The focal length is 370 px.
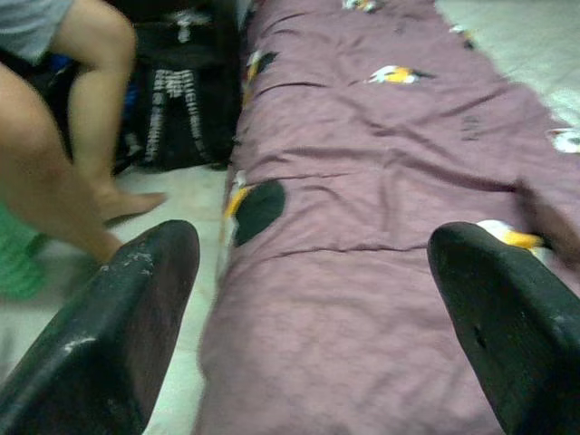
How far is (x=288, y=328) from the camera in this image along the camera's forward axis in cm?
31.1

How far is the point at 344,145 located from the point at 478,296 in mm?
448

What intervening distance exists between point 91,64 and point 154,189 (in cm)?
37.1

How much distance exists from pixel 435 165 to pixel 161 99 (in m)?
0.796

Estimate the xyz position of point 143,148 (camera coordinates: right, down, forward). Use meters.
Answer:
(-0.424, -0.194, 1.060)

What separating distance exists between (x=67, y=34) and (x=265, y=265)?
71.2 centimetres

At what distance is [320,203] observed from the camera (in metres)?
0.423

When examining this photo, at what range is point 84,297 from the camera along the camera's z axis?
0.202 feet

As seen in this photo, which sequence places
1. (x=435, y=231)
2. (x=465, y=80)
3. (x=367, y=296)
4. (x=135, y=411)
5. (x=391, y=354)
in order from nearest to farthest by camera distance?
(x=135, y=411) < (x=435, y=231) < (x=391, y=354) < (x=367, y=296) < (x=465, y=80)

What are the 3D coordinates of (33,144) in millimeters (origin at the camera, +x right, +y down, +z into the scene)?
(-349, -97, 501)

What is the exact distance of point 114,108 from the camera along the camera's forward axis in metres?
0.846

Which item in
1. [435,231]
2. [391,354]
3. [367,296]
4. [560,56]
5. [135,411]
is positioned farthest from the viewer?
[560,56]

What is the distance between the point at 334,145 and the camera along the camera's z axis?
50.9 centimetres

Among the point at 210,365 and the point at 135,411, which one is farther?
the point at 210,365

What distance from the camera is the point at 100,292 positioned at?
6.2 centimetres

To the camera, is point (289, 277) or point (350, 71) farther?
point (350, 71)

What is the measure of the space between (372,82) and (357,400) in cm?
57.7

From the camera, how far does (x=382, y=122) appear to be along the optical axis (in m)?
0.551

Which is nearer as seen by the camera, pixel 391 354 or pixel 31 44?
pixel 391 354

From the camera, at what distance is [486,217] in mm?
403

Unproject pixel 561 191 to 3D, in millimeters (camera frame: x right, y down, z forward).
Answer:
(282, -25, 381)

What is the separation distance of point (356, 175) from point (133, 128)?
869 millimetres

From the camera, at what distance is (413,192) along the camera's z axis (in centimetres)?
43.9
